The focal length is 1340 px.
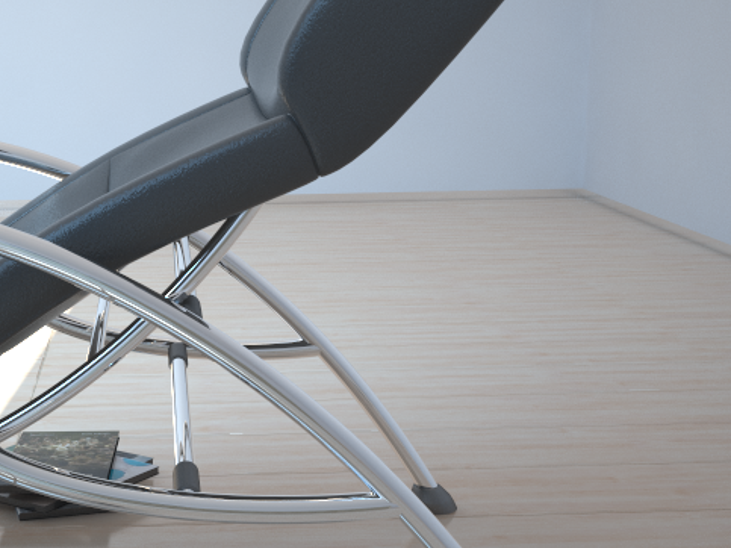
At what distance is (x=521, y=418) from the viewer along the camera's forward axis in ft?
9.51

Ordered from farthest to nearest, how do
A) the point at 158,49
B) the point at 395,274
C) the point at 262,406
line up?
the point at 158,49
the point at 395,274
the point at 262,406

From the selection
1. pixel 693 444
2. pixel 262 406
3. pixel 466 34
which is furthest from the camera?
pixel 262 406

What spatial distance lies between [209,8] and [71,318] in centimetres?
415

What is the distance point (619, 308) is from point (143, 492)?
2751 millimetres

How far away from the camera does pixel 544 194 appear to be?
6.52 meters

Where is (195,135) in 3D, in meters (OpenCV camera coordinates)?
(-0.24, -0.20, 1.93)

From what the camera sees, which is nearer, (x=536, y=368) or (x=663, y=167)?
(x=536, y=368)

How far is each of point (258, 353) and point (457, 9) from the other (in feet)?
3.06

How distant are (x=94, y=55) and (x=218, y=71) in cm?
57

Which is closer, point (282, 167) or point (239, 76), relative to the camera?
point (282, 167)

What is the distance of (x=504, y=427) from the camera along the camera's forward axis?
111 inches

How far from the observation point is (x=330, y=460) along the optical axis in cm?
259

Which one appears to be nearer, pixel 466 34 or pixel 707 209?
pixel 466 34

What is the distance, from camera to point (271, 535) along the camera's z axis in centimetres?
220

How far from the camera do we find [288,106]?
145cm

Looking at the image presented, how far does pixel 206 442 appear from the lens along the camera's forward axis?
2.69 m

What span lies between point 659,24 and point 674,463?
3294 millimetres

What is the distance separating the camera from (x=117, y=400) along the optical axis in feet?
9.79

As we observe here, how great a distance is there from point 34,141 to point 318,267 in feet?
6.77

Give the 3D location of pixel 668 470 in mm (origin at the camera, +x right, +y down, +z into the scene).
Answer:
(562, 369, 2582)

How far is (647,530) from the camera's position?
2.27 m

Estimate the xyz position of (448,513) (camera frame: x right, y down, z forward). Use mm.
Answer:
(142, 413, 2322)
